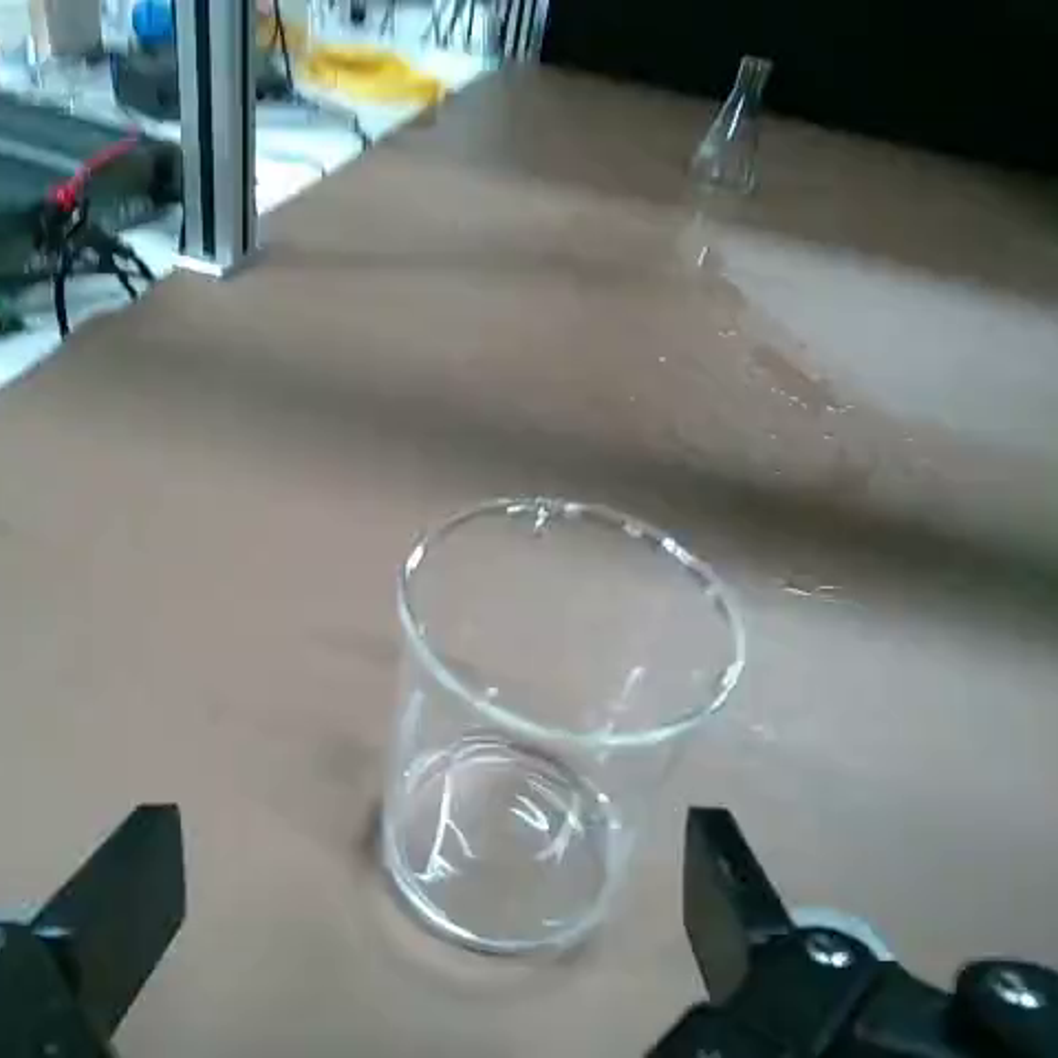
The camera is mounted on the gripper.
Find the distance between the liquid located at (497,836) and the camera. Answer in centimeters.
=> Roughly 28.3 cm from the viewpoint.
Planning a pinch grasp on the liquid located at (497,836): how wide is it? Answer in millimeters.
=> Looks like 80 mm.
